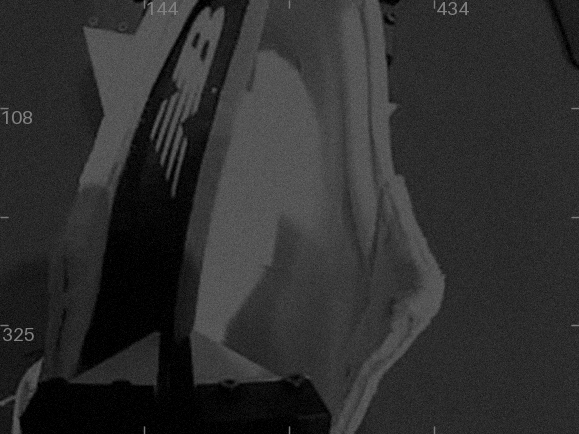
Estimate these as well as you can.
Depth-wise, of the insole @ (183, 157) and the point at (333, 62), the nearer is the insole @ (183, 157).
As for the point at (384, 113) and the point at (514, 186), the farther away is the point at (514, 186).
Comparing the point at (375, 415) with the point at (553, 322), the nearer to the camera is the point at (375, 415).
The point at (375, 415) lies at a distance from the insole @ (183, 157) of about 161 mm.
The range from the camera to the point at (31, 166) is 176 mm.
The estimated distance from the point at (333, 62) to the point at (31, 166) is 132 mm.
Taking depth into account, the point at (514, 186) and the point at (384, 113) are 175 mm apart.
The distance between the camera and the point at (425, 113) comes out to 247 mm.
